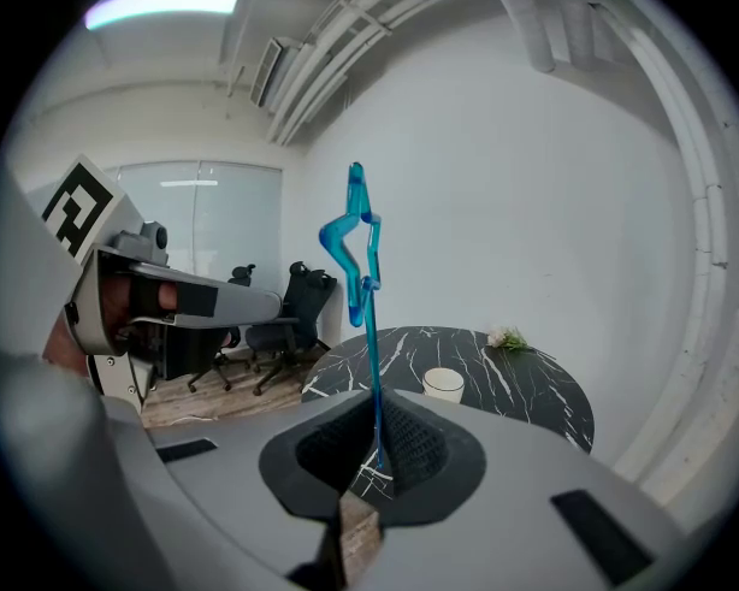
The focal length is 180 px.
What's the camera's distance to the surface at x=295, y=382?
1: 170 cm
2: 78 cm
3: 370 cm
1
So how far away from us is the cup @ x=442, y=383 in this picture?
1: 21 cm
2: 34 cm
2
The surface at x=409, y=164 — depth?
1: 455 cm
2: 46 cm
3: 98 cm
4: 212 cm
3
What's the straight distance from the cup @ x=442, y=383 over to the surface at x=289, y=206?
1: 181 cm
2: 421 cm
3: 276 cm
3
